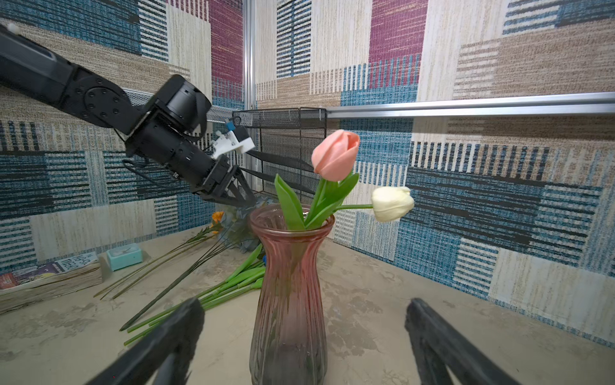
Query: I want the one farther from the camera, pixel (54, 308) or pixel (100, 192).
Result: Pixel (100, 192)
Query: Depth ordering question: pixel (338, 319) in front of pixel (97, 237) relative to the camera?
Result: Yes
Query: Check: pixel (263, 320) nearer than 0.5 m to camera?
Result: Yes
Query: How far into the scene is pixel (381, 160), counting from the camera?
Result: 0.616 m
Query: How far back from the lens is pixel (468, 254)?
Result: 0.512 m
Query: Quick check: how far is pixel (100, 192) from pixel (381, 160)?
Result: 0.799 m
Query: Could you tell me how far apart pixel (263, 320) and pixel (468, 254) really are?
Result: 0.508 m
Query: Not the pixel distance, the real one: how far is pixel (97, 237) from pixel (54, 308)?
Result: 0.279 m
